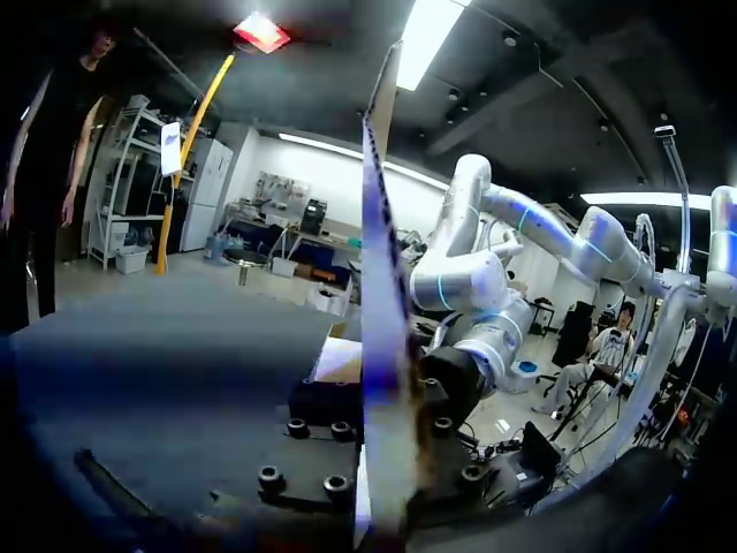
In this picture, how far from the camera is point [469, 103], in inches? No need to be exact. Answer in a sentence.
In camera coordinates, point [469, 103] has a depth of 100 inches.
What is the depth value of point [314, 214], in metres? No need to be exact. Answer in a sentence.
Point [314, 214] lies at roughly 4.22 metres from the camera.
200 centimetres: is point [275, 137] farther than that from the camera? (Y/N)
Y.
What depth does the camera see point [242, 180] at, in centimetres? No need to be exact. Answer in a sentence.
The z-distance from the camera to point [242, 180] is 425 centimetres.
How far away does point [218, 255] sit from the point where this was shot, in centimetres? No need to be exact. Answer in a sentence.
The camera sees point [218, 255] at a depth of 314 centimetres.
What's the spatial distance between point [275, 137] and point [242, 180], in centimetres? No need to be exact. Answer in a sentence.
From point [275, 137] to point [242, 180] it is 117 centimetres.
